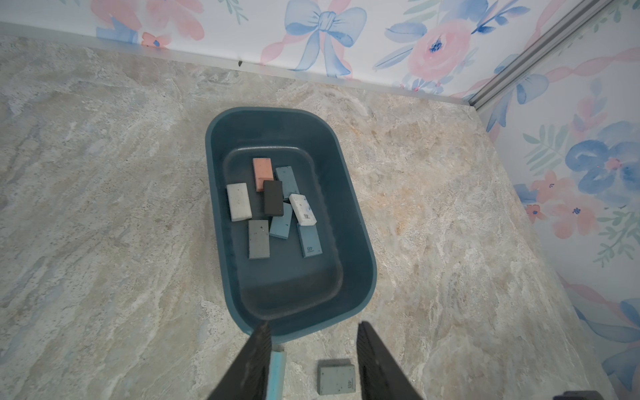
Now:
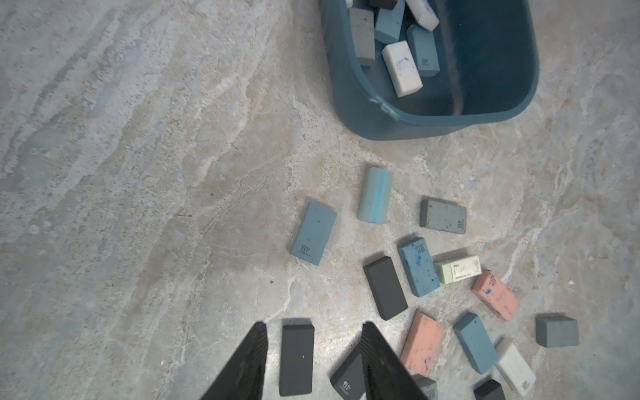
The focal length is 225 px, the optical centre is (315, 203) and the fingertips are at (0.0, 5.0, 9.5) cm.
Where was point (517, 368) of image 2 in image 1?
out of view
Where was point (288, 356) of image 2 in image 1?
out of view
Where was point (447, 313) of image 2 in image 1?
out of view
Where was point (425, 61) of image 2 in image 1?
[310, 249]
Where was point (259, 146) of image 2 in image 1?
[167, 351]
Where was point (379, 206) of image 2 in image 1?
[274, 390]
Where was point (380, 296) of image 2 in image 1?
out of view
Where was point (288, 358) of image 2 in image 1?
out of view
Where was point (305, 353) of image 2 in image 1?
out of view
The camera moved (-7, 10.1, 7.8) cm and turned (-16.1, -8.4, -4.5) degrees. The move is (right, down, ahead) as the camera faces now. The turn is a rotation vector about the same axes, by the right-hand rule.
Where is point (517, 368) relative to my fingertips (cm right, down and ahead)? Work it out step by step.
Same point in image 1: out of view, so can't triangulate
Depth by eye: about 21.3 cm
Right of the camera: about 19.2 cm
Down from the camera: about 14.7 cm
Offset = (right, down, depth) - fingertips = (19.2, 14.7, 21.3) - (0.0, 5.0, 9.5) = (19.2, 9.7, 11.8) cm
Between the fingers? no
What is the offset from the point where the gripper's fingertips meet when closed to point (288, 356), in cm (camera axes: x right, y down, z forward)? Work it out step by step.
Same point in image 1: out of view, so can't triangulate
Depth by eye: about 16.9 cm
Right of the camera: about -2.0 cm
Down from the camera: about 10.8 cm
Offset = (right, down, depth) - fingertips = (-2.0, 10.8, 16.9) - (0.0, 5.0, 9.5) = (-2.0, 5.8, 7.4) cm
Between the fingers? no
